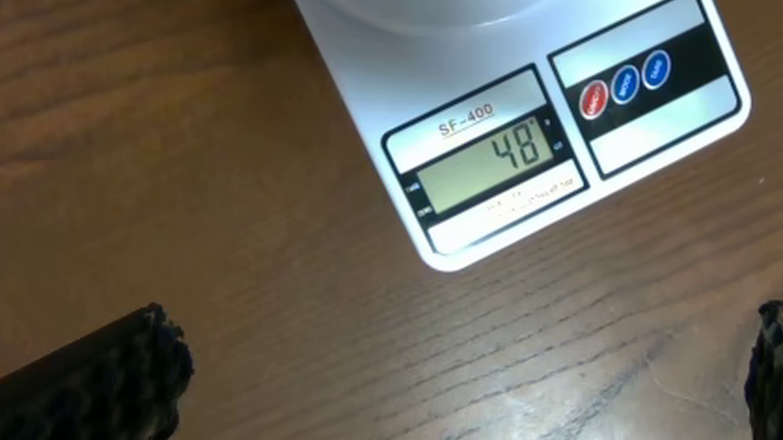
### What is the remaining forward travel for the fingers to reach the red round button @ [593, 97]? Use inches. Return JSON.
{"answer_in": 6.1}

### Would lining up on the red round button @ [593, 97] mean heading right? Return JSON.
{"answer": true}

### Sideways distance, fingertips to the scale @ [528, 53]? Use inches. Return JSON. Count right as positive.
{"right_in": 0.9}

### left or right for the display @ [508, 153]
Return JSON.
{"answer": "right"}

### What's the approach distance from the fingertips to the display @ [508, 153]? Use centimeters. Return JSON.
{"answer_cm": 14.3}

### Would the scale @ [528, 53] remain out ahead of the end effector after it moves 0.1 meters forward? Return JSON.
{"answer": true}

